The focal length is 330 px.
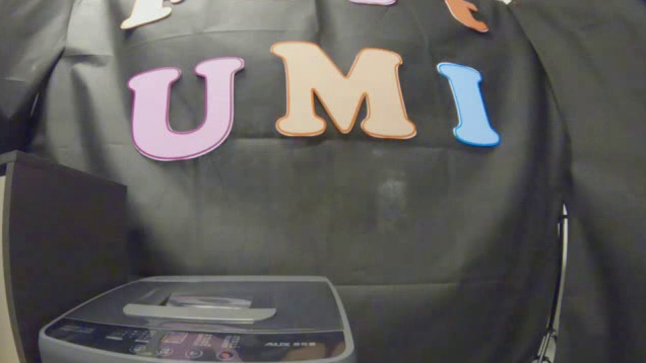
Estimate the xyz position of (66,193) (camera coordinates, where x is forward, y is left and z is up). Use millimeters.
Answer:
(365, 350, 4)

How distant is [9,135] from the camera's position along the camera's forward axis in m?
0.56

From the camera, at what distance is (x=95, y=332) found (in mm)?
270

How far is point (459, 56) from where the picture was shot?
0.89 m

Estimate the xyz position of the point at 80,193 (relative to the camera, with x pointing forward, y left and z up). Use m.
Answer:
(0.406, 0.358, 0.001)

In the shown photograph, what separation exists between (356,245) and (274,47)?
0.59 m

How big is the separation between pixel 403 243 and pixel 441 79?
525 millimetres

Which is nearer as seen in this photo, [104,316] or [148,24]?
[104,316]

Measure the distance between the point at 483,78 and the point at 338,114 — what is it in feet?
1.62

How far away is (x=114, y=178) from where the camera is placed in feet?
2.21

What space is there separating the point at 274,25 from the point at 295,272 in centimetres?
73.3

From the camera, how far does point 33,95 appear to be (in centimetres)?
62.8

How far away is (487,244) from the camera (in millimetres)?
744

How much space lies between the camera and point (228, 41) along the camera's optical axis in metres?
0.79

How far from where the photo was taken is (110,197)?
1.660 ft

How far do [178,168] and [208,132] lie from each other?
117 millimetres

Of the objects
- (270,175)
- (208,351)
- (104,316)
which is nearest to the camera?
(208,351)

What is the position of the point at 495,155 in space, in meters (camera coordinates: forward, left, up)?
(0.809, -0.457, 0.103)

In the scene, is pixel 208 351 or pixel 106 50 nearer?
pixel 208 351

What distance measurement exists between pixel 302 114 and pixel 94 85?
574mm

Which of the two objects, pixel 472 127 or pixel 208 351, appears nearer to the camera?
pixel 208 351

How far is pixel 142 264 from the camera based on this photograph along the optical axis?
2.092ft

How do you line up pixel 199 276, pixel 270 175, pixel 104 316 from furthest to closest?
pixel 270 175, pixel 199 276, pixel 104 316
